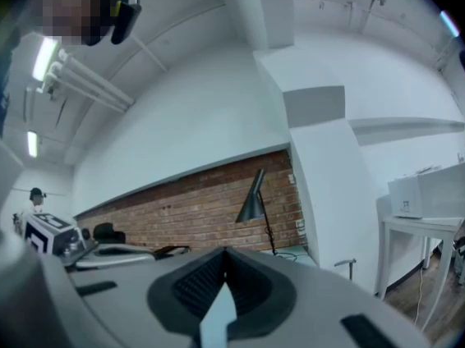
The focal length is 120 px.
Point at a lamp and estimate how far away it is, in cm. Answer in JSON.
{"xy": [253, 209], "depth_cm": 54.6}
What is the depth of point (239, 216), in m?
0.57
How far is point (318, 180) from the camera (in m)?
0.56
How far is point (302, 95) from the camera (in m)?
0.49
